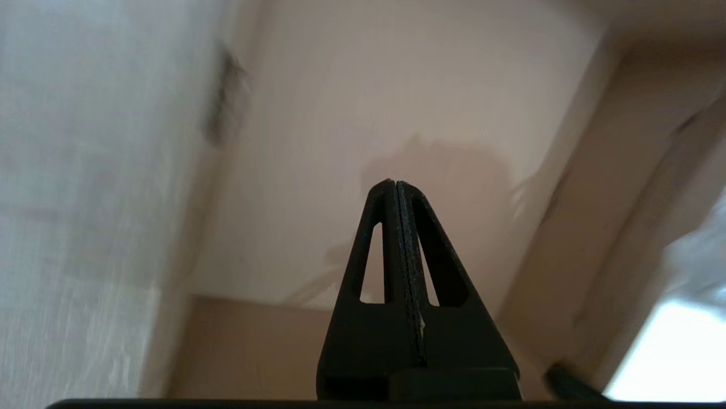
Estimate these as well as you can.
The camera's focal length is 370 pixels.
If you measured straight from the spot at 505,74 to the box at 397,85 with a ruler, what would you get?

About 9.8 cm.

nearer the camera? the spot at 536,263 or the box at 397,85

The box at 397,85.

Figure out whether the spot at 240,178 or the spot at 499,206 is nearer the camera.

The spot at 240,178.

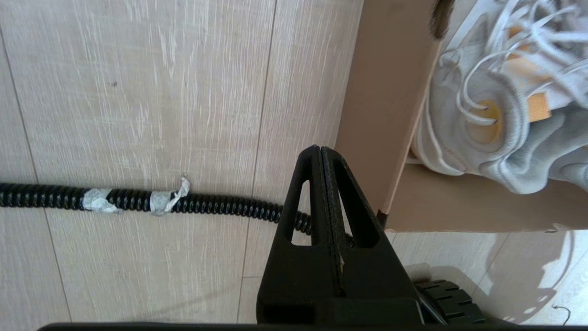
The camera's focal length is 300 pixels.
If you measured straight from the spot at 308,125 to the spot at 298,20 with a ruler, what would you get?

About 9.8 cm.

nearer the camera? the spot at 308,125 or the spot at 298,20

The spot at 298,20.

